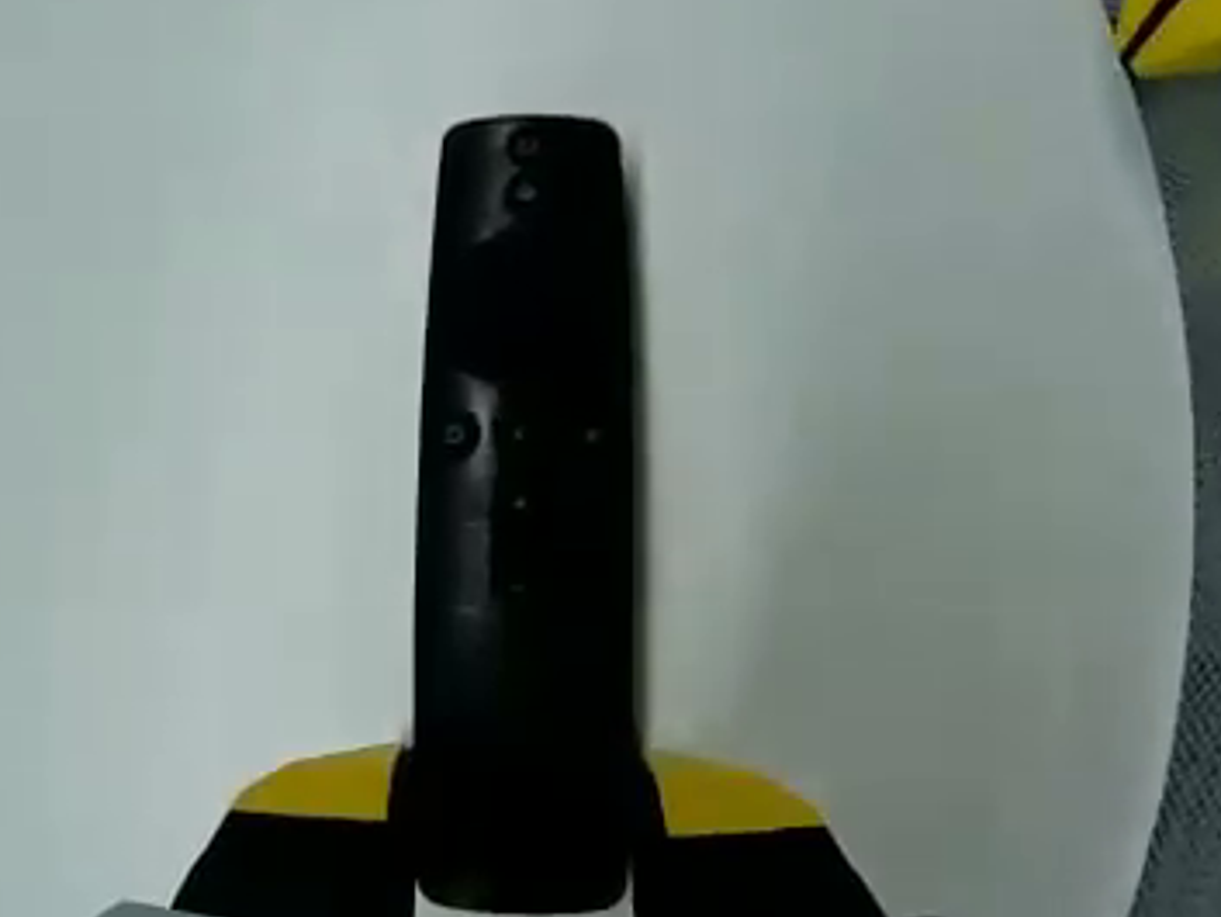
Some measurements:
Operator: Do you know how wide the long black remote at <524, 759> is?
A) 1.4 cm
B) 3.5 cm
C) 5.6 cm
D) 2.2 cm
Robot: B
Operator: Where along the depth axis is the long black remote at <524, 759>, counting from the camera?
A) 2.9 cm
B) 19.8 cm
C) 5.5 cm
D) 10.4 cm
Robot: D
